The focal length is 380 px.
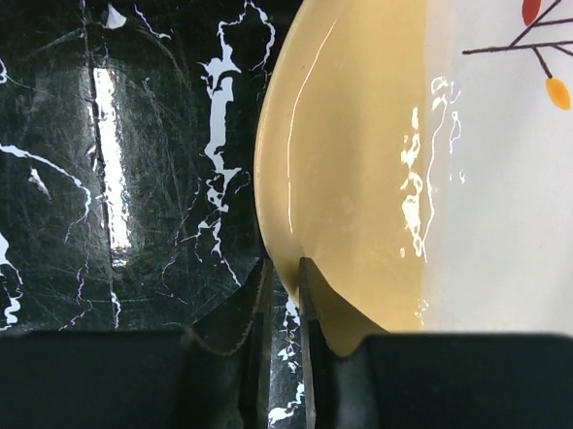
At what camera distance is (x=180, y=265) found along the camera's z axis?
0.516ft

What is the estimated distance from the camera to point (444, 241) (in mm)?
158

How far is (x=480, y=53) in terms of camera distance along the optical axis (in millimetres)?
130

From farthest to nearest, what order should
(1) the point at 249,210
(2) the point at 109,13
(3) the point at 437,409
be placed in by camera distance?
(1) the point at 249,210 → (2) the point at 109,13 → (3) the point at 437,409

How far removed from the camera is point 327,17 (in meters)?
0.123

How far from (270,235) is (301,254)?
0.016m

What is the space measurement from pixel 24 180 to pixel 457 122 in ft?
0.528

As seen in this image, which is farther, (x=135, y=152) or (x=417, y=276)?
(x=417, y=276)

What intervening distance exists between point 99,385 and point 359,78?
125 mm

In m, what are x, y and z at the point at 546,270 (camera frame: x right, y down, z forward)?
(0.116, 0.025, 0.166)

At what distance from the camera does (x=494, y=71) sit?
0.435 feet

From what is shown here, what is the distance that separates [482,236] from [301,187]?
0.080m

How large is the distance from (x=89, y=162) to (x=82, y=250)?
37 millimetres

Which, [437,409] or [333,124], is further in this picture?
[333,124]

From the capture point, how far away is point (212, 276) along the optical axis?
160 mm

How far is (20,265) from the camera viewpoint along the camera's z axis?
0.499 feet

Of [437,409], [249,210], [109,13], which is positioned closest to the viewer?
[437,409]

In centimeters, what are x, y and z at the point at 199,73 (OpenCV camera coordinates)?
(-2.9, -4.8, 12.9)

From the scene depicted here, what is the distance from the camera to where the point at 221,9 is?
122 mm

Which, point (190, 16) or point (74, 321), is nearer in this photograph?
point (190, 16)

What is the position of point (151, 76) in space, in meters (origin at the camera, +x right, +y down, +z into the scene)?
(-0.045, -0.047, 0.128)

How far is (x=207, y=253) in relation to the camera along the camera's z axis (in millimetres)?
156

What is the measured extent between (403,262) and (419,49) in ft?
0.274
